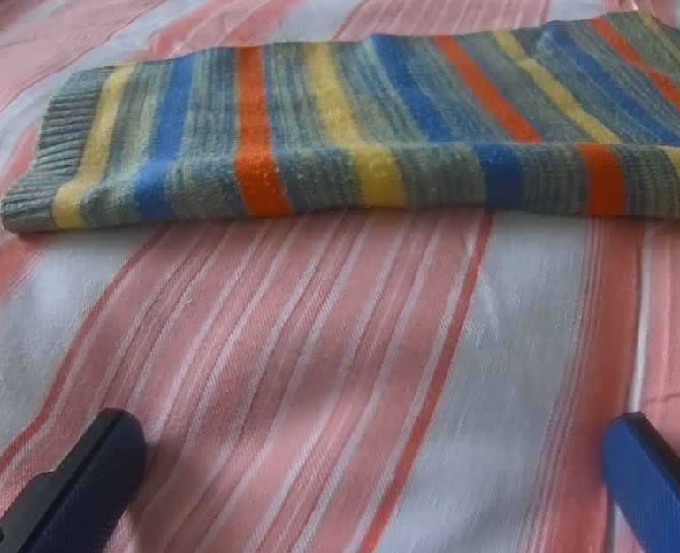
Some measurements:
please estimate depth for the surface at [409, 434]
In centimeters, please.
It's roughly 9.8 cm from the lens.

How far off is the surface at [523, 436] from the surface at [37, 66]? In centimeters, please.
Approximately 25.5 cm.

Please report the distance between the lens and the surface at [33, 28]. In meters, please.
0.262 m, roughly.

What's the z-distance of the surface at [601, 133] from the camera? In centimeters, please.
Depth: 15.9 cm.

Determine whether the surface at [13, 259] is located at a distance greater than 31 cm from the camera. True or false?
false

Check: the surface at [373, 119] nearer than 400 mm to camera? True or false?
true

